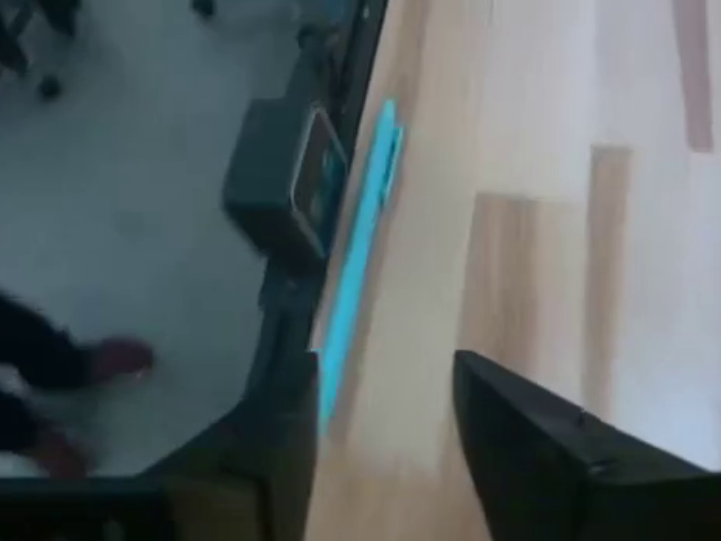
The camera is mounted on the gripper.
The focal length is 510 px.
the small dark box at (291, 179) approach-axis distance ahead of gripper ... 2.6 in
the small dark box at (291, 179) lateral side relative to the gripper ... left
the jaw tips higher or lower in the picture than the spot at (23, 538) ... higher
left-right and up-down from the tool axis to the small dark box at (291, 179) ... left by 1.0 in, then up by 1.2 in
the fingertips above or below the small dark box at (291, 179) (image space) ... below
